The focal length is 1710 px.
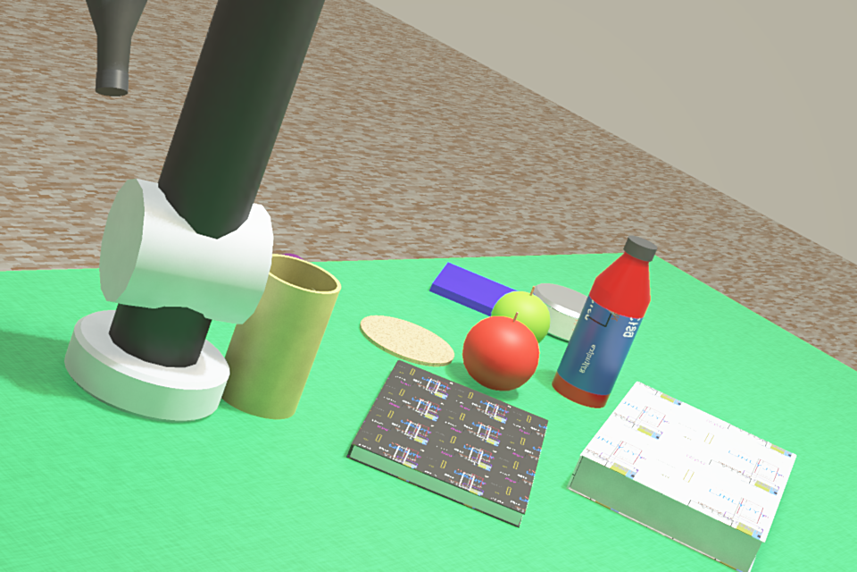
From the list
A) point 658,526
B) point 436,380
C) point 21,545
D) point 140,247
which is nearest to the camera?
point 21,545

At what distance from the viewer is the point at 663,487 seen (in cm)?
143.9

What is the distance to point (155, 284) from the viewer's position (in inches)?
49.59

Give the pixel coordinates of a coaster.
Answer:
(406, 340)

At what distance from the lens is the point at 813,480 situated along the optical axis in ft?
5.55

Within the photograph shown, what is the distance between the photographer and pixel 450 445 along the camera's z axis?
141.4cm

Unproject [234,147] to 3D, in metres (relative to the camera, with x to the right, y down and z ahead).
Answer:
(-0.141, -0.101, 1.244)

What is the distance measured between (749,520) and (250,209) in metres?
0.50

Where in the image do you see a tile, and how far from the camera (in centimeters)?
(469, 289), 182.9 centimeters

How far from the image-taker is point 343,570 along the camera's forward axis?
1182 mm

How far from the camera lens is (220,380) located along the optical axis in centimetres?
132.0

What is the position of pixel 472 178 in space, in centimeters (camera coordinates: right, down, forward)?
(13.7, -33.4, 531.9)

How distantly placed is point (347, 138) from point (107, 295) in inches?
156.10

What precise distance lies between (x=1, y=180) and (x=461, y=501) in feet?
8.77

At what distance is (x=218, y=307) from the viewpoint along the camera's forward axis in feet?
4.23

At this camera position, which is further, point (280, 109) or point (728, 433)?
point (728, 433)

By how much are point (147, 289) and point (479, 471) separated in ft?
1.04

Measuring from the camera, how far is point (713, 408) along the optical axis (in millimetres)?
1783

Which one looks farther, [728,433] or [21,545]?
[728,433]
